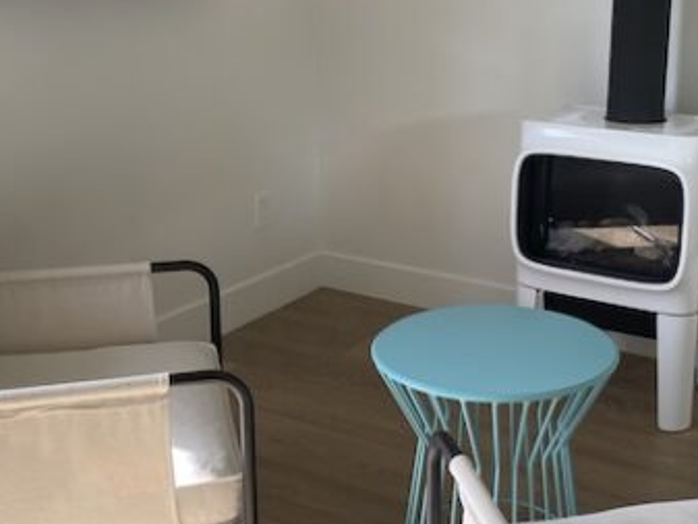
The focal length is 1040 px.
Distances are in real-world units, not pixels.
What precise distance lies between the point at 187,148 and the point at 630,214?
1417mm

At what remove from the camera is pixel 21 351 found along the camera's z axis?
2.48 metres

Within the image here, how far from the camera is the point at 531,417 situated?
2.88 meters

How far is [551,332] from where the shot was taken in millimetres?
2219

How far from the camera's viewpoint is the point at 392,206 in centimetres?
386

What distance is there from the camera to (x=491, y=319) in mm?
2307

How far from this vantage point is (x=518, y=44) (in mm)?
3408

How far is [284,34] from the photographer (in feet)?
12.1

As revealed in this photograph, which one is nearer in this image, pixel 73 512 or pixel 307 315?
pixel 73 512

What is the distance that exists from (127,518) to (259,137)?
2.00 meters

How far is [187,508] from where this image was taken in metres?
1.93

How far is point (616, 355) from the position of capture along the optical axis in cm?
212

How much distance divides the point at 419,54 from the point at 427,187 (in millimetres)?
479

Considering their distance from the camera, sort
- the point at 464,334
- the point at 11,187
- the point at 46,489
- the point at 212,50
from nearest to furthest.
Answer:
the point at 46,489, the point at 464,334, the point at 11,187, the point at 212,50

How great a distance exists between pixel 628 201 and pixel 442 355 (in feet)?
3.77

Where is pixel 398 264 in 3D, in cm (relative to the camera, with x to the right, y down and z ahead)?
(19, 1, 391)

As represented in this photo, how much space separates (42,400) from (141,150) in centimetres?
158

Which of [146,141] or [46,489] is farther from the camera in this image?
[146,141]

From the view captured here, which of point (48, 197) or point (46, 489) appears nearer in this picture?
point (46, 489)

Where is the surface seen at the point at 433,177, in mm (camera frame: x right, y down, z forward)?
(306, -306, 3737)

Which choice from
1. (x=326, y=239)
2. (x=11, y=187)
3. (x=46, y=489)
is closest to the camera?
(x=46, y=489)

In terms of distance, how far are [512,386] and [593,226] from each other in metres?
1.23

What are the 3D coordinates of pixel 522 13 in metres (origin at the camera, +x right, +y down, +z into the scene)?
(0.57, -0.82, 3.37)
